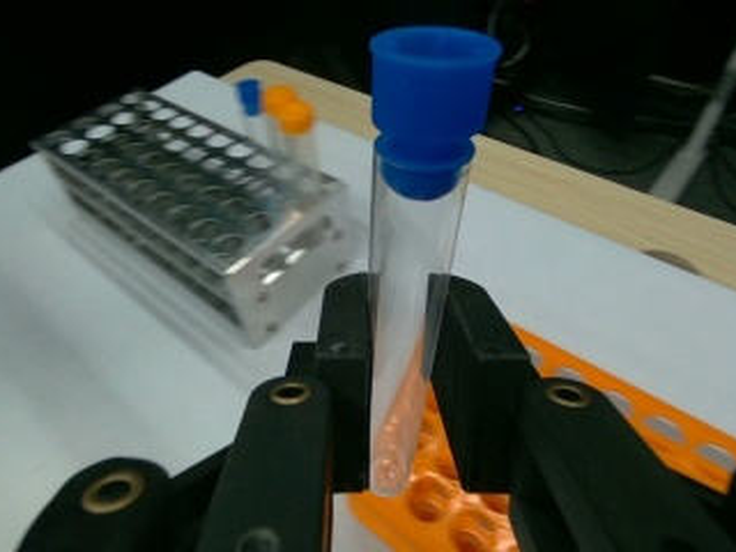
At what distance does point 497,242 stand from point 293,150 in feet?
0.573

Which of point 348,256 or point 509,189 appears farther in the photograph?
point 509,189

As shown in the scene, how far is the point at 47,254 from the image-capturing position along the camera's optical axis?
0.400m

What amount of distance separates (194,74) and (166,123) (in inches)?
9.80

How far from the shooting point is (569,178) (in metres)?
0.464

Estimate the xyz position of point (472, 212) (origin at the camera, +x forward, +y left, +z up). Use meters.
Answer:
(0.408, -0.084, 0.051)

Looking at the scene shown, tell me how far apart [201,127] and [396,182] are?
0.359 m

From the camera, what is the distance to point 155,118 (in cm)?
39.0

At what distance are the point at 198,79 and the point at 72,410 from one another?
425 millimetres

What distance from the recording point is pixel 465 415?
0.251ft

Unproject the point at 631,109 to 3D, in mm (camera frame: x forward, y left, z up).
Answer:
(1689, -875, 555)

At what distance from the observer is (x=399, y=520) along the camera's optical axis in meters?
0.208

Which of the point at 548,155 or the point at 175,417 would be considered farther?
the point at 548,155

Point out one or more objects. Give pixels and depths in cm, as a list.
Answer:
- blue-capped tube (419,231): 6.7 cm

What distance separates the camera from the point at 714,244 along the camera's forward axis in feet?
1.311

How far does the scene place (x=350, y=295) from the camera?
0.089 metres

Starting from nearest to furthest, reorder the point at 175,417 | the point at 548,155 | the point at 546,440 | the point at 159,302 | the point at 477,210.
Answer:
the point at 546,440, the point at 175,417, the point at 159,302, the point at 477,210, the point at 548,155

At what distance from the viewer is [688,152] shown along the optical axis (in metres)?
1.495
